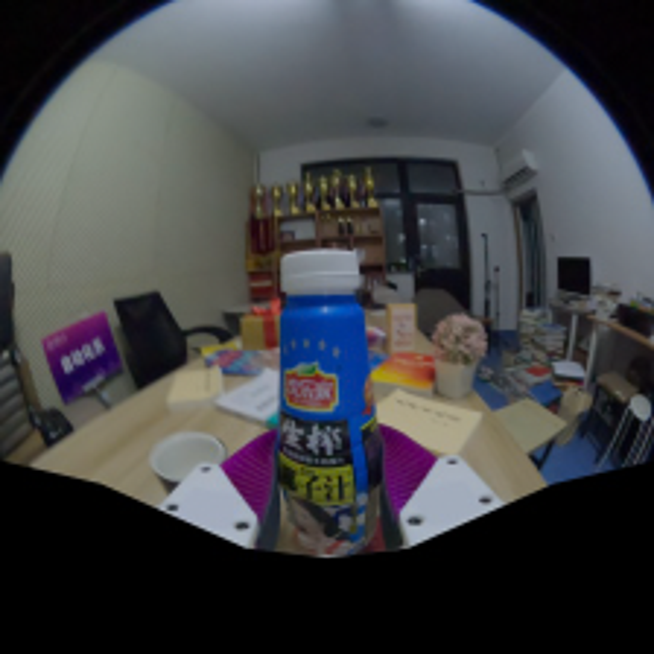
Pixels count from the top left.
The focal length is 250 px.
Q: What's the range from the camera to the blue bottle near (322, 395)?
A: The blue bottle near (322, 395) appears at a camera distance of 9.5 cm.
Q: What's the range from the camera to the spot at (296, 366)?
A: The spot at (296, 366) appears at a camera distance of 9.8 cm.
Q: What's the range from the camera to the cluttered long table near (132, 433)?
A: The cluttered long table near (132, 433) appears at a camera distance of 31.1 cm.
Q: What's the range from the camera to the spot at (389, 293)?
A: The spot at (389, 293) appears at a camera distance of 274.0 cm.
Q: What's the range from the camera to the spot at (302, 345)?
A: The spot at (302, 345) appears at a camera distance of 9.7 cm.
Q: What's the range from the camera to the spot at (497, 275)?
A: The spot at (497, 275) appears at a camera distance of 279.4 cm.
